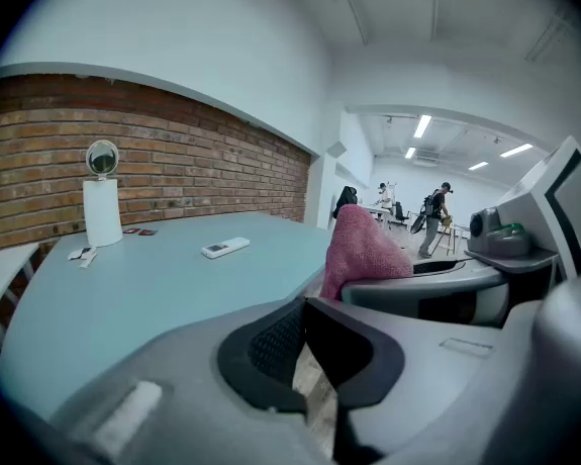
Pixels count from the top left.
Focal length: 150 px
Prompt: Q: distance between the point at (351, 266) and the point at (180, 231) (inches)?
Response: About 27.4 inches, straight-line.

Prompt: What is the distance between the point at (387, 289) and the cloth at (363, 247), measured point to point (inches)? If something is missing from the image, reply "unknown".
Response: ~1.5 inches

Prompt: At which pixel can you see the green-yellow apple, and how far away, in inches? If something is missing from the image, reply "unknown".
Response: unknown

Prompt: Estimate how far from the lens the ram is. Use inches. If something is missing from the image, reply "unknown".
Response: unknown

